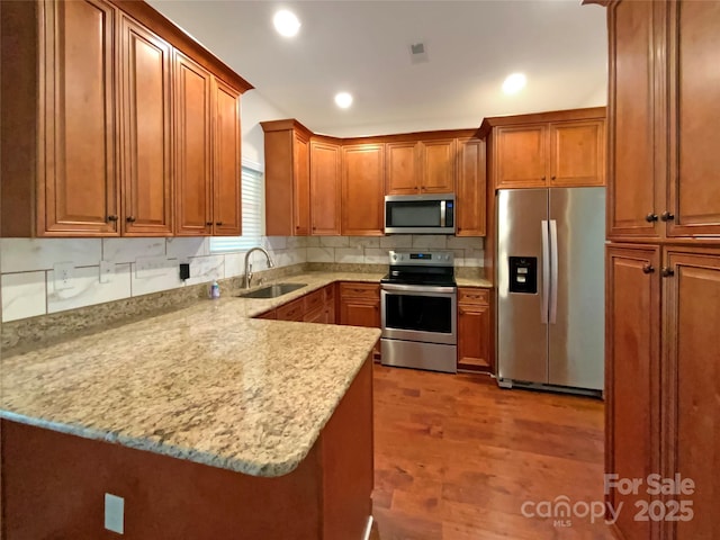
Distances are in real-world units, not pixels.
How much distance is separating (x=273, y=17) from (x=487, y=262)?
2.84m

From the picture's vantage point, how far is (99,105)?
52.6 inches

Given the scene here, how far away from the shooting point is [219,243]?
8.57 feet

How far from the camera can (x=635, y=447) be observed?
127cm

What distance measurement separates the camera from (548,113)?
9.33 ft

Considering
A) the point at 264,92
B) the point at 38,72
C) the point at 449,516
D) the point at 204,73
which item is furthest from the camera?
the point at 264,92

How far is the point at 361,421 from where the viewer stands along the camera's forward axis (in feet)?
4.27

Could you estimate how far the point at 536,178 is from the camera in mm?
2926

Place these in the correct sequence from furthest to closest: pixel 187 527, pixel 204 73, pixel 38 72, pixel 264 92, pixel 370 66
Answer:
pixel 264 92, pixel 370 66, pixel 204 73, pixel 38 72, pixel 187 527

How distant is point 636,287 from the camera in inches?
49.3

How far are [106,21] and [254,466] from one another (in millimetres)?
1839

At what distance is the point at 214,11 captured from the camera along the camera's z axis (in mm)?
1923

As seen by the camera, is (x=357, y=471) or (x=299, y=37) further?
(x=299, y=37)

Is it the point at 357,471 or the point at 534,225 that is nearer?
the point at 357,471

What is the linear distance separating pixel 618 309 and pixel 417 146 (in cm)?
269

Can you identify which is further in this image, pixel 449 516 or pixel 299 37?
pixel 299 37

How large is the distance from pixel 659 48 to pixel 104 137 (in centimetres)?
213

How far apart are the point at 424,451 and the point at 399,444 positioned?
0.55 feet

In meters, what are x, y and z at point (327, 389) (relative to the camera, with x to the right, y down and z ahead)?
(-0.09, 0.34, 0.89)

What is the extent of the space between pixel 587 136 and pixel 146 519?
3.75m

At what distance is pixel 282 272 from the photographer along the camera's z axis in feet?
11.9

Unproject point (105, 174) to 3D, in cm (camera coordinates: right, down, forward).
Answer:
(-110, -41, 137)

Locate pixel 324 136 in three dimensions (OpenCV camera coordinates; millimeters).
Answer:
(-408, -1535, 3666)
